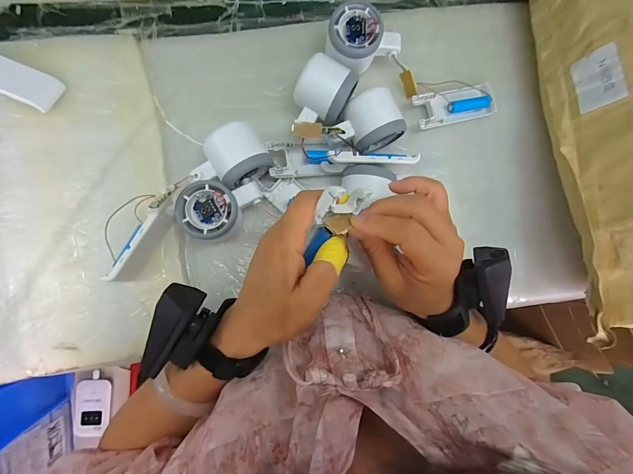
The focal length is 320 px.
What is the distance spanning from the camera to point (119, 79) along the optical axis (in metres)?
0.355

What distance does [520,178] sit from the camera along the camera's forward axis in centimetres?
39.8

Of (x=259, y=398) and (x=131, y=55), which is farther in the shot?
(x=131, y=55)

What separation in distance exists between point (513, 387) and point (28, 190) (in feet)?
1.580

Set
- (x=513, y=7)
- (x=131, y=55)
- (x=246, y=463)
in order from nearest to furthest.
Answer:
(x=246, y=463) < (x=131, y=55) < (x=513, y=7)

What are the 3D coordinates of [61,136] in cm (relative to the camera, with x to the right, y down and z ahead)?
(-27.0, -10.7, 34.1)

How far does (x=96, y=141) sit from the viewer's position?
0.347 m

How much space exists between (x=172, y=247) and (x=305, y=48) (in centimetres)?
27.9

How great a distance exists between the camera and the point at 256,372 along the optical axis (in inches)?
10.15

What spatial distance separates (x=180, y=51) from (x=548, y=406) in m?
0.477

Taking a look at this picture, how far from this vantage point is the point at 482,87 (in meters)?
0.392

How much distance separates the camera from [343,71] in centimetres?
33.2

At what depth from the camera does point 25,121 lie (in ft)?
1.109

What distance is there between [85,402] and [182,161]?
0.507 meters

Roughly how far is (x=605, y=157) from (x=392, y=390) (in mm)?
322

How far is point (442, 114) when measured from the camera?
15.25 inches

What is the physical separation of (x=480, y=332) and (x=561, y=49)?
328 mm

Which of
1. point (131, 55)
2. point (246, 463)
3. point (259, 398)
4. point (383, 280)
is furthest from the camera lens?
point (131, 55)

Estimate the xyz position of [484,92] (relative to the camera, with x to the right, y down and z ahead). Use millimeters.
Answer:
(202, -175, 389)

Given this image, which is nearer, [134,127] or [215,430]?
[215,430]

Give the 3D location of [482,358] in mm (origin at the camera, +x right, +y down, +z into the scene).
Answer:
(133, 97, 258)

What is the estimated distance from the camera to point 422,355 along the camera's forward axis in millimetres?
268
